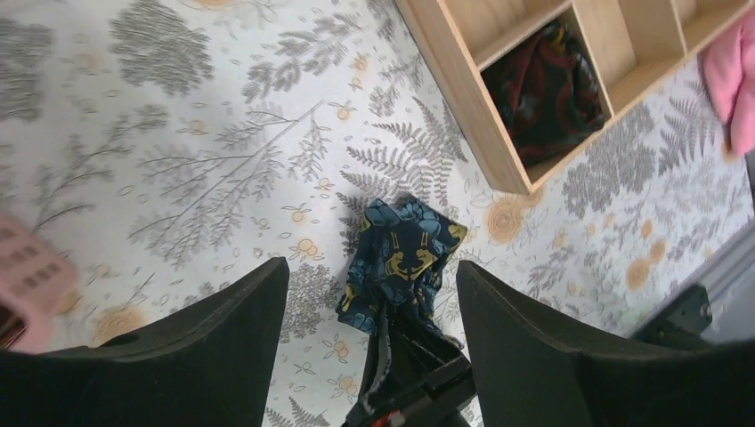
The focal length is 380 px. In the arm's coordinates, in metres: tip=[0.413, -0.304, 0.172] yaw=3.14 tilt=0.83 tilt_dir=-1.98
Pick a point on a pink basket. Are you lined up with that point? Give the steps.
Pink basket: pixel (37, 275)
Going straight down, the gripper lands at: (293, 216)
Offset right in the picture ≈ -0.146 m
Offset up in the picture ≈ -0.020 m
Picture right, in the arm's axes = (cos(yaw), sin(yaw)) = (cos(3.14), sin(3.14)) = (-1.000, 0.002)
Picture up, in the arm's axes = (-sin(yaw), cos(yaw)) = (-0.002, -1.000)
Move = offset right · picture right + offset up · picture up = -0.146 · (-1.000, 0.002) + (-0.020) · (-0.002, -1.000) = (0.146, 0.020) m
New position = tip + move = (0.413, -0.304) + (0.146, 0.020) = (0.559, -0.284) m
Distance to move = √(0.146² + 0.020²) = 0.147 m
Lined up (within 0.02 m)? 0.147 ≥ 0.02, so no
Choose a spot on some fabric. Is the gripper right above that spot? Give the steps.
Fabric: pixel (541, 84)
Going straight down, the gripper lands at: (293, 216)
Offset right in the picture ≈ 0.175 m
Offset up in the picture ≈ 0.101 m
Picture right, in the arm's axes = (cos(yaw), sin(yaw)) = (cos(3.14), sin(3.14)) = (-1.000, 0.002)
Picture up, in the arm's axes = (-sin(yaw), cos(yaw)) = (-0.002, -1.000)
Move = offset right · picture right + offset up · picture up = 0.175 · (-1.000, 0.002) + 0.101 · (-0.002, -1.000) = (-0.175, -0.101) m
New position = tip + move = (0.413, -0.304) + (-0.175, -0.101) = (0.238, -0.405) m
Distance to move = √((-0.175)² + (-0.101)²) = 0.202 m
Lined up (within 0.02 m)? 0.202 ≥ 0.02, so no
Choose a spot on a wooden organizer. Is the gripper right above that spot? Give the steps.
Wooden organizer: pixel (640, 36)
Going straight down, the gripper lands at: (293, 216)
Offset right in the picture ≈ 0.342 m
Offset up in the picture ≈ 0.171 m
Picture right, in the arm's axes = (cos(yaw), sin(yaw)) = (cos(3.14), sin(3.14)) = (-1.000, 0.002)
Picture up, in the arm's axes = (-sin(yaw), cos(yaw)) = (-0.002, -1.000)
Move = offset right · picture right + offset up · picture up = 0.342 · (-1.000, 0.002) + 0.171 · (-0.002, -1.000) = (-0.342, -0.170) m
New position = tip + move = (0.413, -0.304) + (-0.342, -0.170) = (0.071, -0.474) m
Distance to move = √((-0.342)² + (-0.170)²) = 0.382 m
Lined up (within 0.02 m)? 0.382 ≥ 0.02, so no
